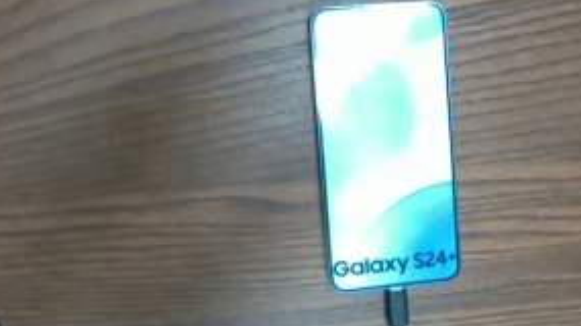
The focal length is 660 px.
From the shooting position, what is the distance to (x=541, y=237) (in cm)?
38.8

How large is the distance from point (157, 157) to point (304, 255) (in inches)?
3.85

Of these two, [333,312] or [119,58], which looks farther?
[333,312]

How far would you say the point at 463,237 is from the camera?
38.4 centimetres

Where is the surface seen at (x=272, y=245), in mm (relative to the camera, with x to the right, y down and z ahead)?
(-10, 46, 376)

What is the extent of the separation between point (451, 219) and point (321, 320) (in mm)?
94

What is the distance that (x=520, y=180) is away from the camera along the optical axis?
38.3 cm

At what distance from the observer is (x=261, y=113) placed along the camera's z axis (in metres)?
0.368

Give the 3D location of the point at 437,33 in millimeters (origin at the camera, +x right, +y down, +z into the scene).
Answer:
(82, -72, 361)

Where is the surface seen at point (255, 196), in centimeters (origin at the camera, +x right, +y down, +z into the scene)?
(-1.9, 1.8, 37.3)

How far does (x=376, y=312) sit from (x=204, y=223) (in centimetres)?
11.1

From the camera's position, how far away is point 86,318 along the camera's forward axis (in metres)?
0.373

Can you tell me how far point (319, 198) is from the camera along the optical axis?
1.231ft

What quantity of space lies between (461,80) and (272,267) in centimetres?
15.2

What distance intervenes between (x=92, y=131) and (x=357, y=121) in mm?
143

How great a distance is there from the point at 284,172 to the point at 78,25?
13.5cm

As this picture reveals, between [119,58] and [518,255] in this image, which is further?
[518,255]

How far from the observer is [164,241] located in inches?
14.63

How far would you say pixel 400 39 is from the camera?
36.0 centimetres

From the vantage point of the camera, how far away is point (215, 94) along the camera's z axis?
365mm
